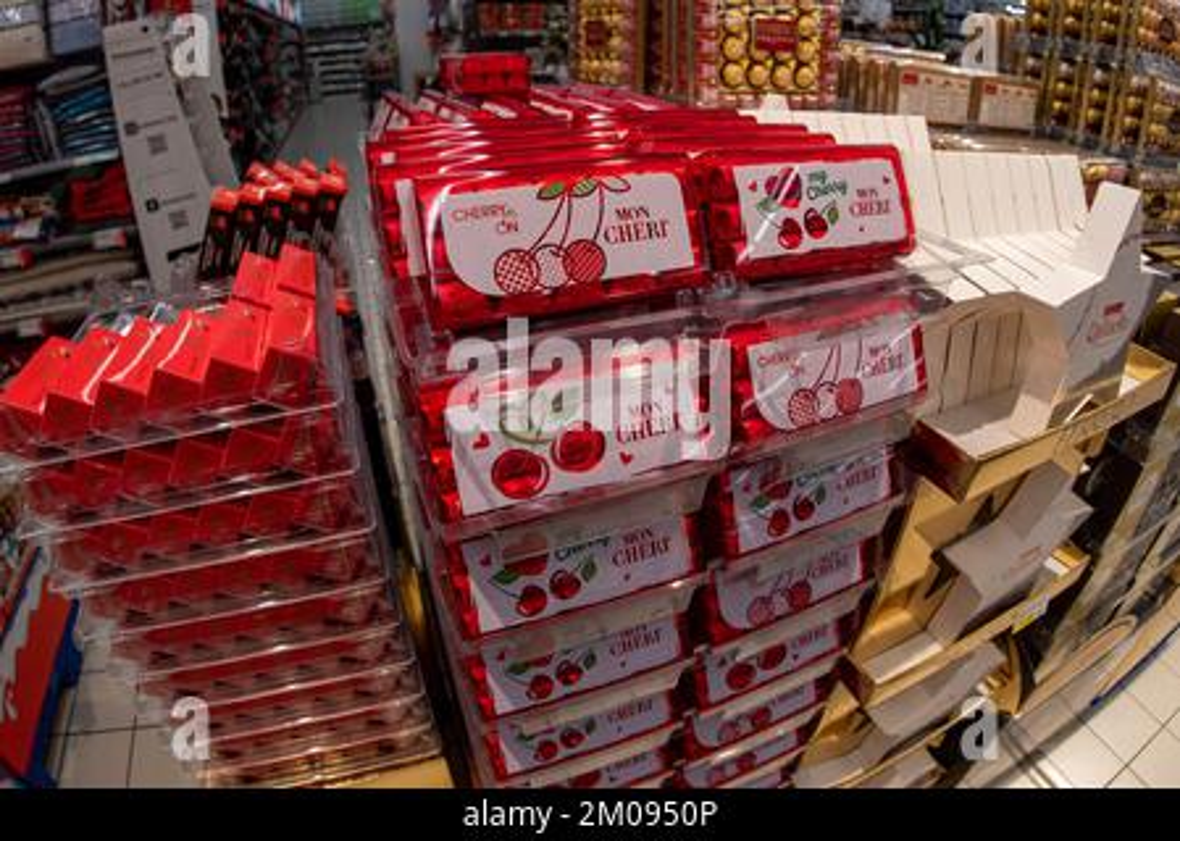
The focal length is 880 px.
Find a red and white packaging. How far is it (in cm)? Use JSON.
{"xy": [555, 240], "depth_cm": 58.5}
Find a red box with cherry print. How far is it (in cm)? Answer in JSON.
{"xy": [563, 432], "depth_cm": 59.6}
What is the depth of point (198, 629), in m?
0.717
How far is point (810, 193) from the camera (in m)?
0.653
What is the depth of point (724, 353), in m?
0.632
